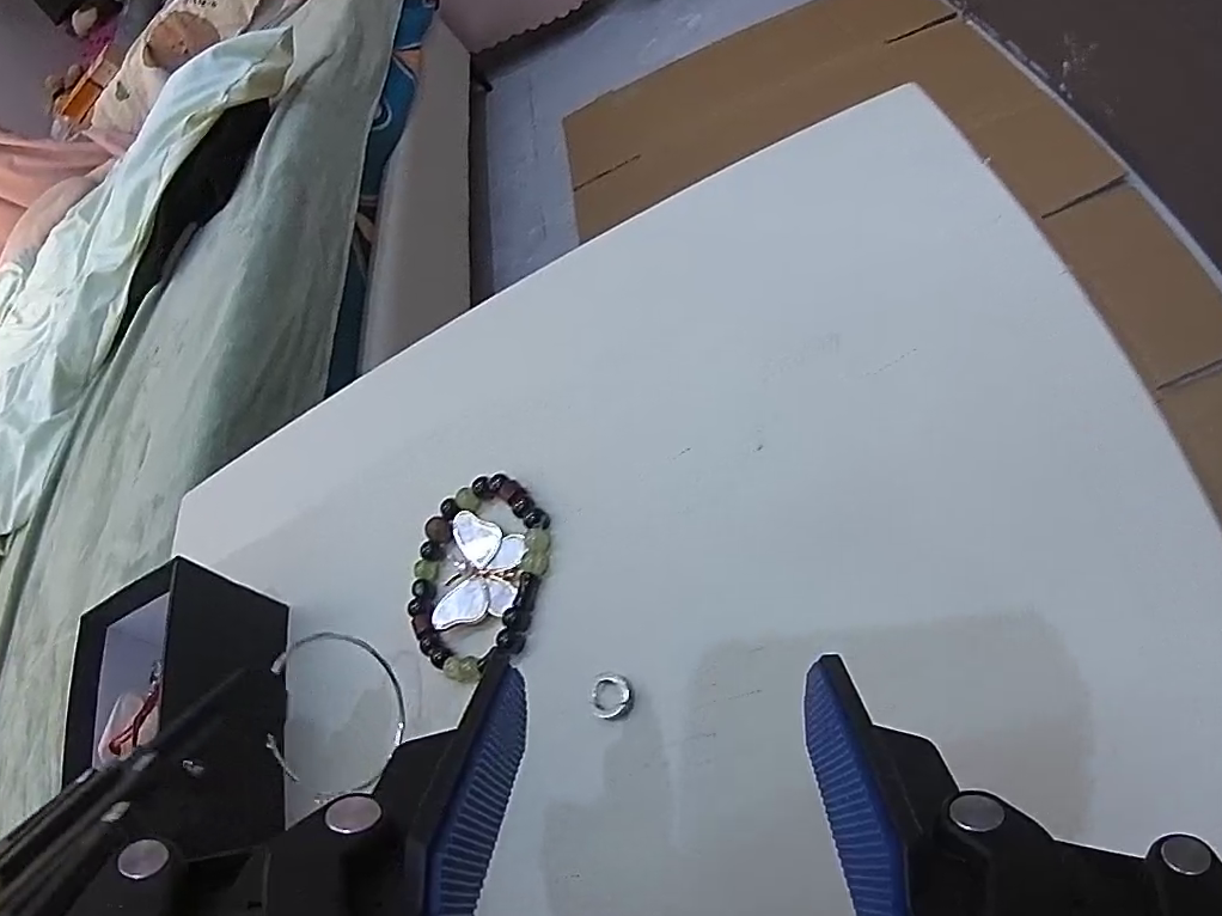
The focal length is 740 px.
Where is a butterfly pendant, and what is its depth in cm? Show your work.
Location: (489, 551)
Edge pixels: (469, 624), (492, 524)
Size in pixels = √((492 - 469)² + (624 - 524)²) = 103 px
Real size ≈ 3.5 cm
Distance from the camera = focal length · real size / size in pixels = 740 · 3.5 / 103 = 25.1 cm
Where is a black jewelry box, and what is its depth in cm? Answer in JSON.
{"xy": [190, 622], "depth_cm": 23.7}
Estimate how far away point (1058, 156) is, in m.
0.725
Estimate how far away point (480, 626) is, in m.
0.235
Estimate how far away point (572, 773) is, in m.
0.198
